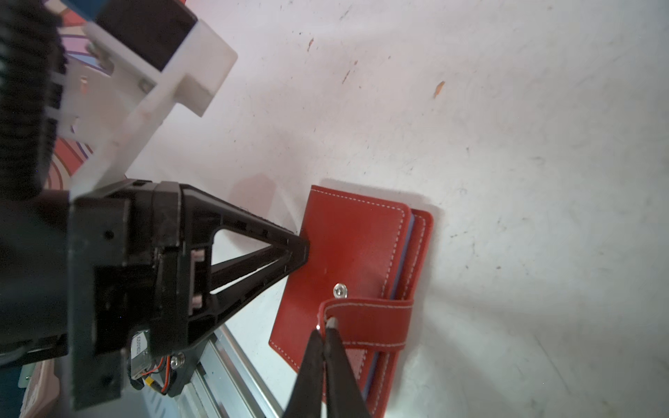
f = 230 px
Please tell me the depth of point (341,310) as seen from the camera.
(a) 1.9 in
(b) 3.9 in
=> (b) 3.9 in
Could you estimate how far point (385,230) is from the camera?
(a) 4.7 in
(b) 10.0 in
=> (a) 4.7 in
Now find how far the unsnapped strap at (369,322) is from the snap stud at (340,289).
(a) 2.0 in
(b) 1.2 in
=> (b) 1.2 in
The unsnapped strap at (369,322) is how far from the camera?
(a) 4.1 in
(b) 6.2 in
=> (a) 4.1 in
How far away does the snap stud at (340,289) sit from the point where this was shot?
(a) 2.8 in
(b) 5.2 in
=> (b) 5.2 in
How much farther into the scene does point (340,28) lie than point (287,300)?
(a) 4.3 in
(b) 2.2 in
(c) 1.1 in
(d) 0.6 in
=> (c) 1.1 in
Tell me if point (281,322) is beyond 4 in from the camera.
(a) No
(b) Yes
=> (b) Yes
